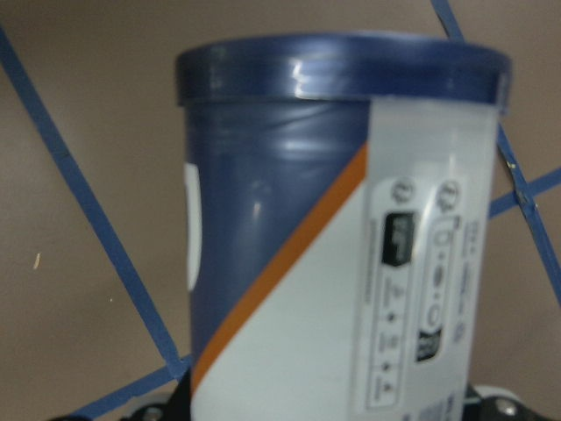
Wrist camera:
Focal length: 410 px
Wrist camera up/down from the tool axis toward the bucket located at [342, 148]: Up
